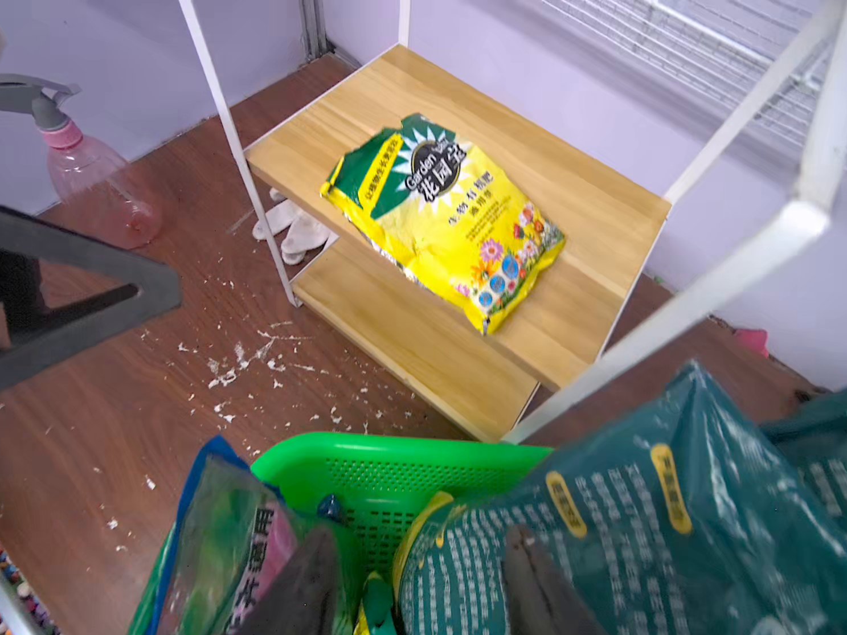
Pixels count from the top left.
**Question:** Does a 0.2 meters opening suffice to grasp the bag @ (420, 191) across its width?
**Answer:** Yes

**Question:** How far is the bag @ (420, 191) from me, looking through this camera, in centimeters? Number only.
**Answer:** 24.7

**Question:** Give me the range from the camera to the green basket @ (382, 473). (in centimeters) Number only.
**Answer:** 33.9

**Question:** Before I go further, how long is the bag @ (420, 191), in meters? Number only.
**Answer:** 0.135

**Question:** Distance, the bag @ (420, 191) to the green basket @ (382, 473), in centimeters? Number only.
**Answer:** 22.4

